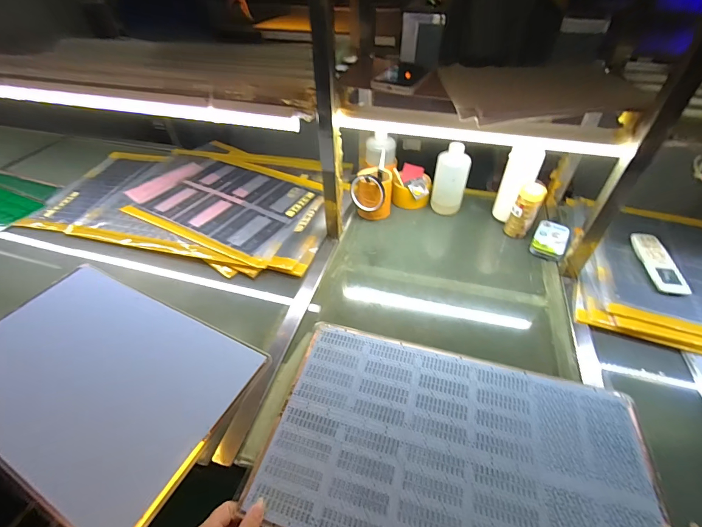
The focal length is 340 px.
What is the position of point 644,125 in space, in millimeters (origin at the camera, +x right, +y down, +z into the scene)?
(435, -205, 503)

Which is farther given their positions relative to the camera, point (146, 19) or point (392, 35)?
point (146, 19)

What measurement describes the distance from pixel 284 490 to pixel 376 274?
0.416m

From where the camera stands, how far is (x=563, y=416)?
50.1 centimetres

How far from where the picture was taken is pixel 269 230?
2.596ft

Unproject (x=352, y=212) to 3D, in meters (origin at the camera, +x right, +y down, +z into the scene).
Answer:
(0.004, -0.127, 0.842)

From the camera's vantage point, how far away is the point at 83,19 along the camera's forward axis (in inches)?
66.36

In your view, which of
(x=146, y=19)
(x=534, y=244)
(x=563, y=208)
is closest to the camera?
(x=534, y=244)

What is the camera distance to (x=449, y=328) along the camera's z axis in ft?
2.075

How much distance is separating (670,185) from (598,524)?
0.911 m

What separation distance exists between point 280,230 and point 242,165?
1.106 ft

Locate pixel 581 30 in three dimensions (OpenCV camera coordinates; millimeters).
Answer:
(832, -840, 1224)

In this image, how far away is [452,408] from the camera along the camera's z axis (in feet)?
1.678

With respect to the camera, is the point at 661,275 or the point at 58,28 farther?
the point at 58,28

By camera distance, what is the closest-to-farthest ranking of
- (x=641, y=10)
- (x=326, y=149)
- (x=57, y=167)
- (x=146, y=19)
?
1. (x=326, y=149)
2. (x=641, y=10)
3. (x=57, y=167)
4. (x=146, y=19)

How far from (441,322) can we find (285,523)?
15.60 inches

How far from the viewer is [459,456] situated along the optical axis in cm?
46.4

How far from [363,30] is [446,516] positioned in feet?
2.812

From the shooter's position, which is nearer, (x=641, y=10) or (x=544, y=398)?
(x=544, y=398)

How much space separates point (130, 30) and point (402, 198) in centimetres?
163.2

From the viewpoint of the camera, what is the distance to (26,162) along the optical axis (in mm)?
1113

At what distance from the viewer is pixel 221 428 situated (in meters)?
0.495

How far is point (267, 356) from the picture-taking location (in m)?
0.572
